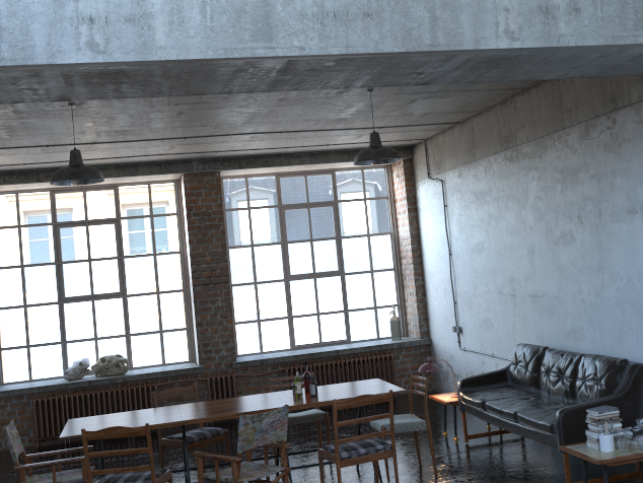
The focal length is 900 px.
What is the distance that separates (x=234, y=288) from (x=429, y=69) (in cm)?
874

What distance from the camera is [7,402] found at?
42.6ft

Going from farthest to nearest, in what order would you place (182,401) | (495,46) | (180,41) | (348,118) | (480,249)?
(182,401), (480,249), (348,118), (495,46), (180,41)

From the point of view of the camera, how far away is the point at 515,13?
5752 millimetres

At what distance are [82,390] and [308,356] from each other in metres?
3.29

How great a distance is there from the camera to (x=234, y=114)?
1000 centimetres

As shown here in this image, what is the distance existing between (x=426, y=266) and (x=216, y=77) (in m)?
8.61

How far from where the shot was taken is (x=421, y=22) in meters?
5.62

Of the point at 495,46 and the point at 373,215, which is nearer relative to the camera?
the point at 495,46

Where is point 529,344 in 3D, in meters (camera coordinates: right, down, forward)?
(2.31, 1.14, 9.88)

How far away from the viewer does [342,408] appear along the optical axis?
778cm

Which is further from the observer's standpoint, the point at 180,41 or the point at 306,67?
the point at 306,67

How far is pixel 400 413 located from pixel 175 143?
15.6 ft

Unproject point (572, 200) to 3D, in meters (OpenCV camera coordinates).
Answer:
(2.58, -0.42, 9.09)

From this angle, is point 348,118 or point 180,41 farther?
point 348,118

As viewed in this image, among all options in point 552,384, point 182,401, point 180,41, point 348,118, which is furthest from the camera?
point 182,401

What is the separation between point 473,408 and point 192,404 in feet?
9.83

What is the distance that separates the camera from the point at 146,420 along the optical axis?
27.3 feet

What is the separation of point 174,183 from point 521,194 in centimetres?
613

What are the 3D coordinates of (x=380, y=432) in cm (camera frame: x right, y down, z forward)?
(52, 167, 793)

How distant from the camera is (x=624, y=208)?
812cm

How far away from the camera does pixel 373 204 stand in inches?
589

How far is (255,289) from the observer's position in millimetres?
14497
